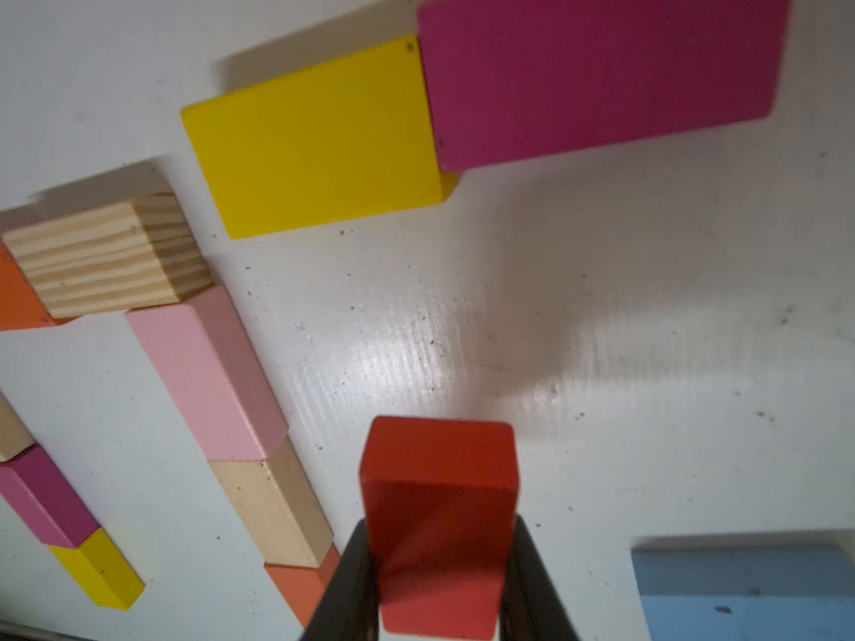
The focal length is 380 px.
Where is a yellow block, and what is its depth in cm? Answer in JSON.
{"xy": [313, 147], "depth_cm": 8.8}
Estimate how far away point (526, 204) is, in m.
0.095
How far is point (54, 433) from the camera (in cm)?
18.5
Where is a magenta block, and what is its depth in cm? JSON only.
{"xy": [548, 75], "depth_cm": 7.4}
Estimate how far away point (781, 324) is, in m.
0.095
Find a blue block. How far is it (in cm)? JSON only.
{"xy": [764, 599], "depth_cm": 11.4}
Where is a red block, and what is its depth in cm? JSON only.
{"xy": [440, 480], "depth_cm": 6.9}
